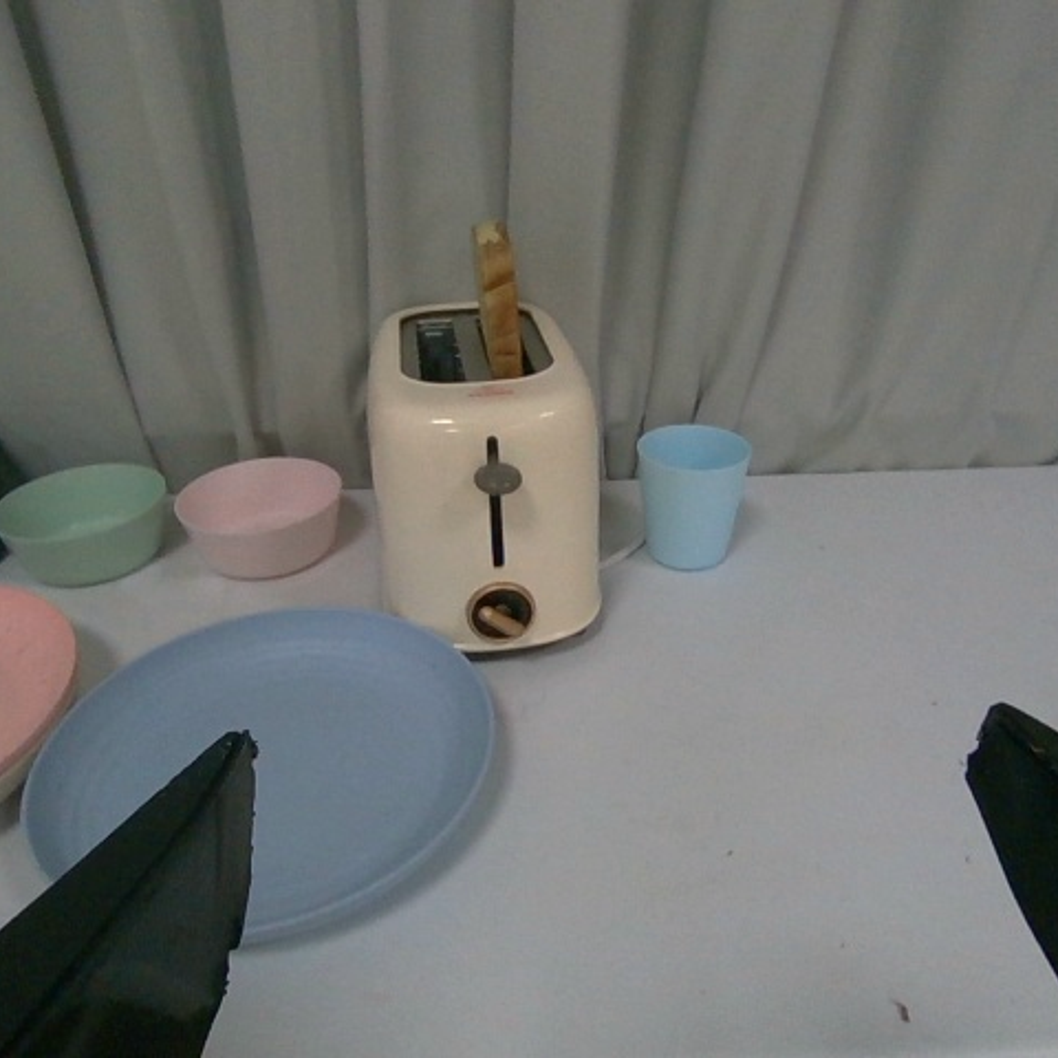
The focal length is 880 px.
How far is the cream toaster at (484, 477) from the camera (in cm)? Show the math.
Physical span: about 12.7 cm
Edge pixels: (374, 479), (599, 476)
Span in pixels = sqrt((599 - 374)^2 + (479 - 476)^2) = 225 px
Distance from the camera = focal length * physical span / span in pixels = 880 * 12.7 / 225 = 49.7 cm
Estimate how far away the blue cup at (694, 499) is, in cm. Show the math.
Physical span: about 10.4 cm
Edge pixels: (694, 426), (694, 569)
Span in pixels = 569 - 426 = 143 px
Distance from the camera = focal length * physical span / span in pixels = 880 * 10.4 / 143 = 64.0 cm
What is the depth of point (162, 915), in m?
0.08
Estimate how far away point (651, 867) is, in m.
0.40
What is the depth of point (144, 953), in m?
0.07
